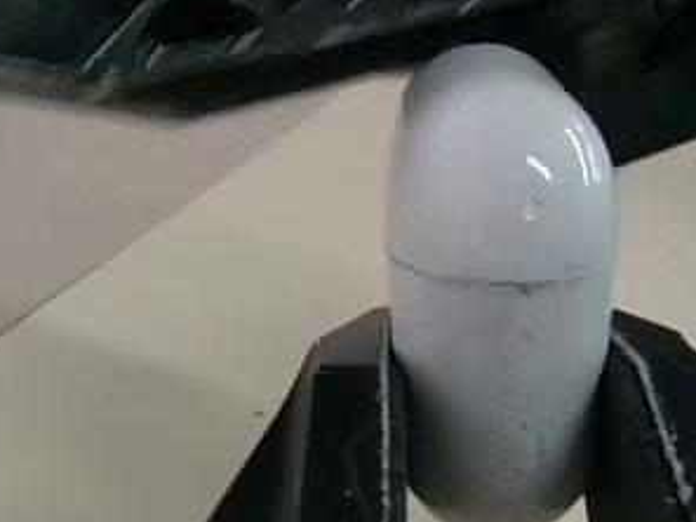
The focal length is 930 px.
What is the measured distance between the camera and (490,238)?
7.2cm

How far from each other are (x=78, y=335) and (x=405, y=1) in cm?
24.2

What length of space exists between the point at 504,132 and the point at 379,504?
0.030m

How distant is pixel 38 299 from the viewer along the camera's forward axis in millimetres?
323

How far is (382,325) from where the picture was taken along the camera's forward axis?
0.278ft

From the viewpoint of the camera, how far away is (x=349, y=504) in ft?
0.211

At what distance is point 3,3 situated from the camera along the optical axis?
2.86 inches

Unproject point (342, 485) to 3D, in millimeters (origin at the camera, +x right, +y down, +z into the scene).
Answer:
(0, 16, 66)

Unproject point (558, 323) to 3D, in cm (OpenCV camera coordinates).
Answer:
(1.7, 0.5, 7.4)

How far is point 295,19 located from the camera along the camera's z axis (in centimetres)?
8.3

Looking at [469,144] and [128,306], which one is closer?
[469,144]

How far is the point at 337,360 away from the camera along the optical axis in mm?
79

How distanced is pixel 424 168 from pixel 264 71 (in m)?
0.020

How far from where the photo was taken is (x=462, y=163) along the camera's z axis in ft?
0.240

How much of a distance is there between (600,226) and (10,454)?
21.6 cm

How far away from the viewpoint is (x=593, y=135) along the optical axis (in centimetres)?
7.7

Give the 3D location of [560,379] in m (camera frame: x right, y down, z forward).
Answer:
(0.018, 0.010, 0.075)

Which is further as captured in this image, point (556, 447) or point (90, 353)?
point (90, 353)

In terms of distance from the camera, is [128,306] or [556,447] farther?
[128,306]

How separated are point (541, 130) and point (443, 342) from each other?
19mm
